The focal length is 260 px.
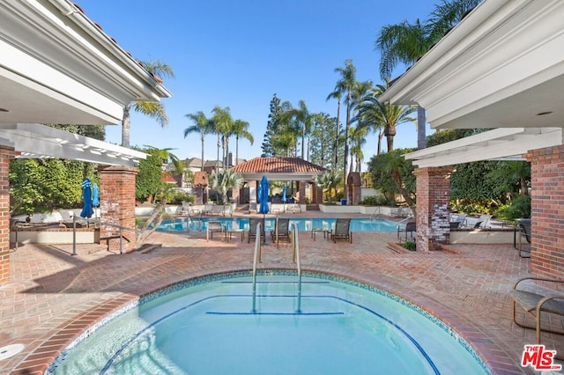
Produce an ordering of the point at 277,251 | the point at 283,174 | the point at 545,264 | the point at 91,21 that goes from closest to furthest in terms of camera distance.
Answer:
the point at 91,21 < the point at 545,264 < the point at 277,251 < the point at 283,174

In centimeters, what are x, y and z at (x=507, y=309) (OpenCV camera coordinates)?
(409, 222, 480)

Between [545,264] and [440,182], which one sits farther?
[440,182]

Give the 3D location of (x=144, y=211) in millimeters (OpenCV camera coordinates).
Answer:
(-12338, 2182, 23781)

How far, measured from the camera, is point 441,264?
7.69 m

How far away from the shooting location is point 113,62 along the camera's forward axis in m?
2.78

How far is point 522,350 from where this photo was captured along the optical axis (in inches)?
141

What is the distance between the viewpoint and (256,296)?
6465 mm

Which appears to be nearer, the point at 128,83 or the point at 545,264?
the point at 128,83

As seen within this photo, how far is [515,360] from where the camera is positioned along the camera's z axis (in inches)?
134

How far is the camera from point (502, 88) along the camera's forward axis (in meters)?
2.37

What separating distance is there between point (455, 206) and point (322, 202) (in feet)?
39.9

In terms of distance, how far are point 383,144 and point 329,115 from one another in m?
29.8

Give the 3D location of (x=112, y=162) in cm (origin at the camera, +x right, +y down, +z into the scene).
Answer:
(-575, -85, 895)

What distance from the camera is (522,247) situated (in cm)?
966

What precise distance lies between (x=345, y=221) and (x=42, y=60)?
34.2 feet

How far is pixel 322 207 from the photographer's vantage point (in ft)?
85.6

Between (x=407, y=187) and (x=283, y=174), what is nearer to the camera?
(x=407, y=187)

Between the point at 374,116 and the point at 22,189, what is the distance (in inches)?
998

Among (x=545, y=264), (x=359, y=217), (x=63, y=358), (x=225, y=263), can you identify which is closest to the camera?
(x=63, y=358)

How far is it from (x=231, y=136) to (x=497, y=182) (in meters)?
31.9

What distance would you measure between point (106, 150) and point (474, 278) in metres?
10.5

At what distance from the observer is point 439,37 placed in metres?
12.3
